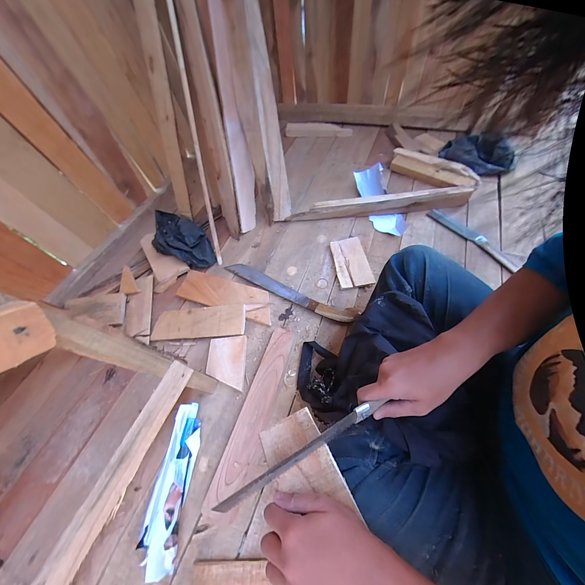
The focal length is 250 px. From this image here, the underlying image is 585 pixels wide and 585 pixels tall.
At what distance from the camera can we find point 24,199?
686 millimetres

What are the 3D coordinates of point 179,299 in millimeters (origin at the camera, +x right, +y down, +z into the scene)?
(-338, 22, 760)

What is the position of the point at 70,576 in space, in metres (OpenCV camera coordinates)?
(-0.290, 0.370, 0.332)

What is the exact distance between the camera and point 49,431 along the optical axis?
1.935 feet

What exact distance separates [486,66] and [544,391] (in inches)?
57.88

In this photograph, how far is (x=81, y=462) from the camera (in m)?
0.547

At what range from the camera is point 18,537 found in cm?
49.1

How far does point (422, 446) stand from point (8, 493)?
817mm

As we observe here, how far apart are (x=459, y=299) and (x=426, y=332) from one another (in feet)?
0.303

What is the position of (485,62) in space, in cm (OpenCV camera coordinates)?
(82.0, -97.8, 108.1)

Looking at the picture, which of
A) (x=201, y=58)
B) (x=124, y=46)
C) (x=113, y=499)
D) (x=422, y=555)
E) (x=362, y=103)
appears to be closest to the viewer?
(x=422, y=555)

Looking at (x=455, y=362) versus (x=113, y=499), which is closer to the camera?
(x=455, y=362)

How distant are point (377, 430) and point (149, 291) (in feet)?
2.343

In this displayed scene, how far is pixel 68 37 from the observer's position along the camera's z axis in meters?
0.704

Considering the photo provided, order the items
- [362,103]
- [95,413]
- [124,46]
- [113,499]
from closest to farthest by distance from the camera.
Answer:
[113,499], [95,413], [124,46], [362,103]

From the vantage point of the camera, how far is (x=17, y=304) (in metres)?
0.231

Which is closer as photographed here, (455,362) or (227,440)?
(455,362)

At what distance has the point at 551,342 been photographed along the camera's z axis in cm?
26.6

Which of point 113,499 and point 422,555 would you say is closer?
point 422,555

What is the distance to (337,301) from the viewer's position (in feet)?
2.348

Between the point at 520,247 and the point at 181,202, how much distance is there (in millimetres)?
1066

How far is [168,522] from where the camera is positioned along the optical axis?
441 mm

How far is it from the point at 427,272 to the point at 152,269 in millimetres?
770
